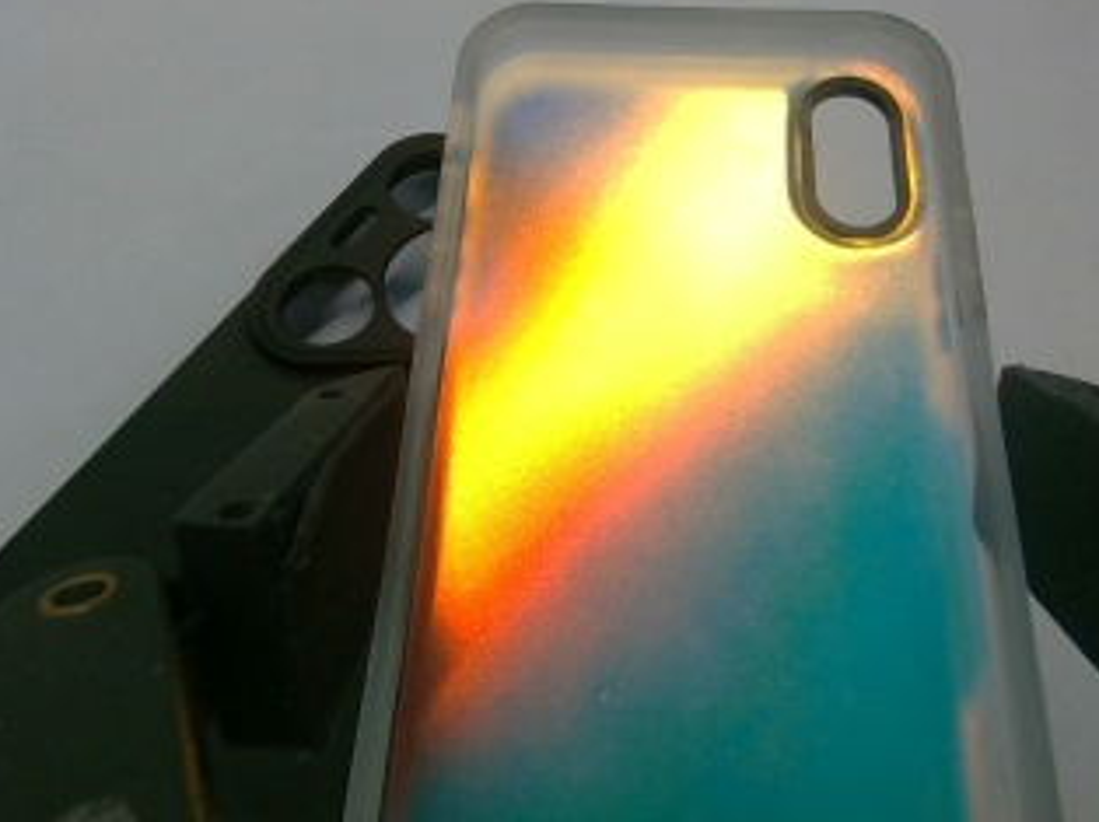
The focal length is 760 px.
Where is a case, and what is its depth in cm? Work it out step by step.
Position in the image: (705, 634)
Edges: (410, 412), (994, 416)
Size in the image = √((994 - 410)² + (416 - 412)²) = 584 px
Physical size ≈ 6.6 cm
Depth = focal length × physical size / size in the image = 760 × 6.6 / 584 = 8.6 cm
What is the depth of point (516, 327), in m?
0.091
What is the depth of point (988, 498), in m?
0.082
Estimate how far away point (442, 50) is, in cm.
19.8
